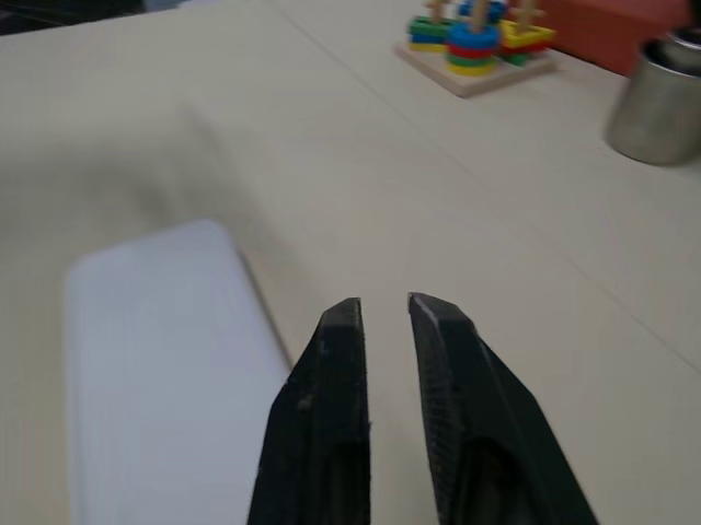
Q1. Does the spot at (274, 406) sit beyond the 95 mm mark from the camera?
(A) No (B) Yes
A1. A

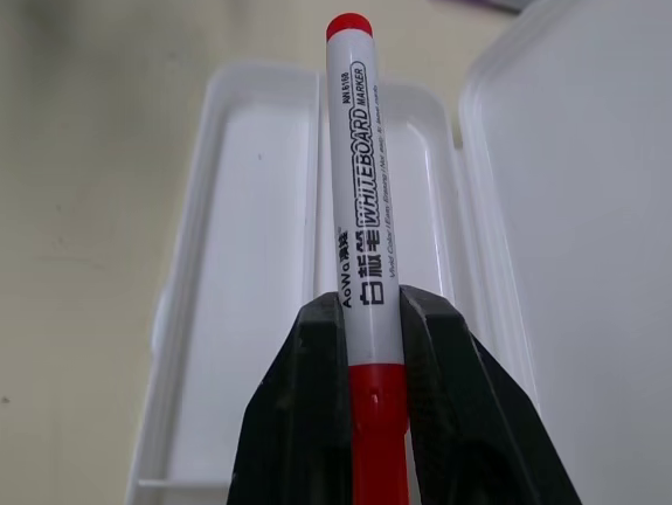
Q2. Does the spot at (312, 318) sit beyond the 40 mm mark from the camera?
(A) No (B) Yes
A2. B

